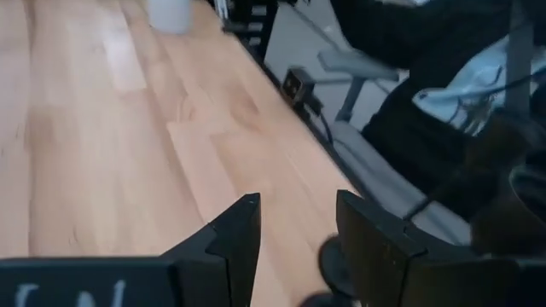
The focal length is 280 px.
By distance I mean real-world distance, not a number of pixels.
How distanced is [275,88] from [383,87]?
417 millimetres

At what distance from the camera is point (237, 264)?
0.067 metres

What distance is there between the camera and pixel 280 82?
0.502 meters

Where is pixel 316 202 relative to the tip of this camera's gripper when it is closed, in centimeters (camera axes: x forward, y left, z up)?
(22.9, -4.1, -3.8)

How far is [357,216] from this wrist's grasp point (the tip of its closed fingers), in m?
0.029

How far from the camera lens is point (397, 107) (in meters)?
0.681

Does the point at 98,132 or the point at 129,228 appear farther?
the point at 98,132

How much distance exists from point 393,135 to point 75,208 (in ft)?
2.084

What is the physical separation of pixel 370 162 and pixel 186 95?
1.485 feet

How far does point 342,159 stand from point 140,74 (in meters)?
0.330

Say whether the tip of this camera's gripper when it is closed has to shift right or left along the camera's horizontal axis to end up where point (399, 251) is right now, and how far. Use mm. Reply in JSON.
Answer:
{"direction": "right", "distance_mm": 18}

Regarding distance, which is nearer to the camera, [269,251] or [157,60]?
[269,251]

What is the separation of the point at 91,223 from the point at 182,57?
0.323m

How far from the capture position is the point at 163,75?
43.0 cm

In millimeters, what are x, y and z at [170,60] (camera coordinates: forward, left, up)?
(464, 177, 162)

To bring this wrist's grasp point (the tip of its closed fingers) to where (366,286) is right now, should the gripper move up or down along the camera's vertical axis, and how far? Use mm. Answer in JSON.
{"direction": "down", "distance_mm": 19}

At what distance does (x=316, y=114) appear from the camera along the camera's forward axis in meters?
0.430

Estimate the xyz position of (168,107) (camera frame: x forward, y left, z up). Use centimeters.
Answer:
(38.5, 14.9, 6.8)

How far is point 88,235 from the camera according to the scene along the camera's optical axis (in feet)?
0.808

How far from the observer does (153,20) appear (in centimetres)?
50.8

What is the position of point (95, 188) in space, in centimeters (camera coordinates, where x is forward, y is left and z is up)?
(27.8, 18.3, -3.3)

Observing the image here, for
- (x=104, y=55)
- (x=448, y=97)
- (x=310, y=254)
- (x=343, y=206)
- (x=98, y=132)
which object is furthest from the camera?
(x=448, y=97)

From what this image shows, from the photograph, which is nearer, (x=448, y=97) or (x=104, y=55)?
(x=104, y=55)

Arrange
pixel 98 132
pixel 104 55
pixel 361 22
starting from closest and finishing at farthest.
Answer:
pixel 98 132, pixel 104 55, pixel 361 22

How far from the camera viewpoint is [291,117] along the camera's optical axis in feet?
1.443

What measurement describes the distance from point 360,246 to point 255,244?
1.31 inches

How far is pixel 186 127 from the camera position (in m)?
0.367
